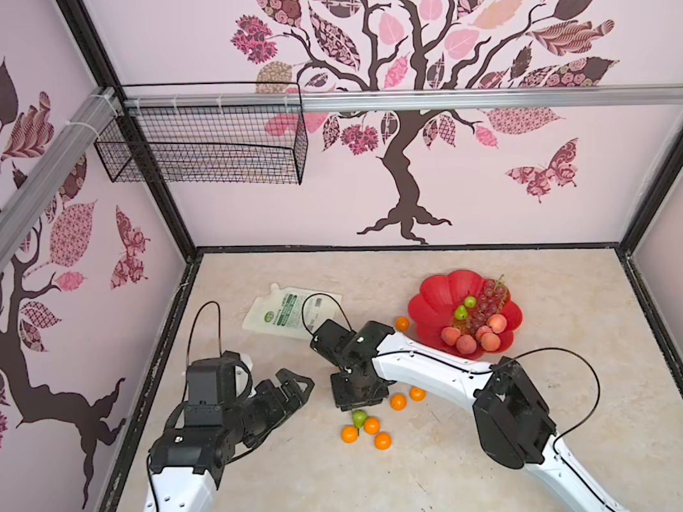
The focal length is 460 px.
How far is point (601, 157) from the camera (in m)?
1.10
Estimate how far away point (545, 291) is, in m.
1.15
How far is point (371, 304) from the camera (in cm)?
111.7
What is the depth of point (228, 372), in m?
0.63
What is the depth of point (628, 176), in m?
1.14
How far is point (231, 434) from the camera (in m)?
0.59
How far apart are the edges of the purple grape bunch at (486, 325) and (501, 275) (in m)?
0.13
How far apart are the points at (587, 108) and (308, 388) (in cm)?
82.2
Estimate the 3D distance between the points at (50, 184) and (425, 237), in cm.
82.2
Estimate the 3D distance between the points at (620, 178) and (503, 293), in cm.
43.3
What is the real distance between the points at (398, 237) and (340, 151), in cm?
29.1
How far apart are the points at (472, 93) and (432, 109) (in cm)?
9.0
